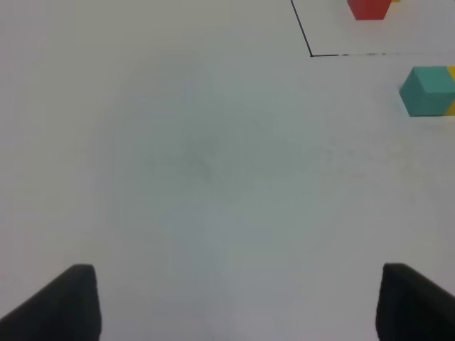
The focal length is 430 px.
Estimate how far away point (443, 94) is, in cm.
44.3
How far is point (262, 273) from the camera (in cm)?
35.3
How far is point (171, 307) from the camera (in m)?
0.33
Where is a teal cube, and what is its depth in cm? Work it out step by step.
Location: (427, 92)
Endpoints: (427, 67), (427, 116)
Size in pixels = 116 - 67 = 49 px
True size ≈ 5.1 cm
Depth = focal length · true size / size in pixels = 430 · 5.1 / 49 = 44.8 cm
